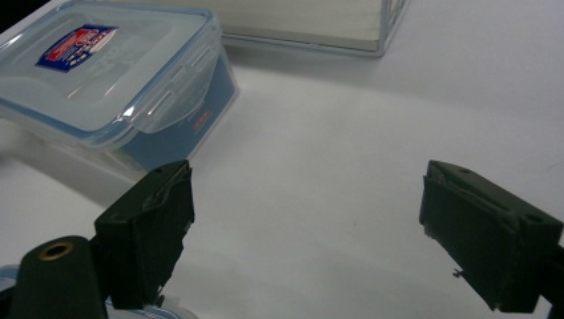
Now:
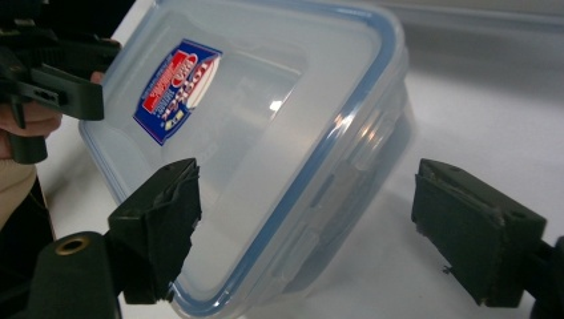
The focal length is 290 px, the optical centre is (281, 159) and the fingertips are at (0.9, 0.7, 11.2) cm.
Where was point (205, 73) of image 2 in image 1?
[104, 37]
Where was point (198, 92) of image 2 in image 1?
[99, 45]
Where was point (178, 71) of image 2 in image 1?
[82, 37]
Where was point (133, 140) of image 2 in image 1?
[34, 77]
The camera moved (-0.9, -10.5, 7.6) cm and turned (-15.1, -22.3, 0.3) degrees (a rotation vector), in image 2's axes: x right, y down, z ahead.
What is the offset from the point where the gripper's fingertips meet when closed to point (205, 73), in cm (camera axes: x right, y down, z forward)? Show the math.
Match in image 1: (104, 37)
Lens distortion: small
Corrected for the turn = (104, 37) rotated by (15.1, 22.3, -0.3) degrees = (220, -38)
Parallax in y = -38 − 73 = -111 px
Pixels from centre = -38 − 159 = -197 px
Depth = (focal length × move down − pixels from centre × move ahead) ÷ parallax = (290 × (-10.5) − (-197) × 7.6) ÷ (-111) = (-3045 − (-1497.2)) ÷ (-111) = -1547.8 ÷ (-111) = 13.9 cm
Right of the camera = (x − centre x) × depth ÷ focal length = (205 − 281) × 13.9 ÷ 290 = -3.6 cm
Down from the camera = (y − centre y) × depth ÷ focal length = (73 − 159) × 13.9 ÷ 290 = -4.1 cm
From the fingertips = (right, down, depth) − fingertips = (-3.6, -4.1, 13.9) − (0.9, 0.7, 11.2) = (-4.5, -4.8, 2.7) cm
Is that point where the fingertips would close? no
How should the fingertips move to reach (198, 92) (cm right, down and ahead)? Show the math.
Match in image 1: (99, 45)
Lens distortion: small
Corrected for the turn = (99, 45) rotated by (15.1, 22.3, -0.3) degrees = (217, -28)
Parallax in y = -28 − 92 = -120 px
Pixels from centre = -28 − 159 = -187 px
Depth = (focal length × move down − pixels from centre × move ahead) ÷ parallax = (290 × (-10.5) − (-187) × 7.6) ÷ (-120) = (-3045 − (-1421.2)) ÷ (-120) = -1623.8 ÷ (-120) = 13.5 cm
Right of the camera = (x − centre x) × depth ÷ focal length = (198 − 281) × 13.5 ÷ 290 = -3.9 cm
Down from the camera = (y − centre y) × depth ÷ focal length = (92 − 159) × 13.5 ÷ 290 = -3.1 cm
From the fingertips = (right, down, depth) − fingertips = (-3.9, -3.1, 13.5) − (0.9, 0.7, 11.2) = (-4.8, -3.8, 2.3) cm
Is that point where the fingertips would close? no
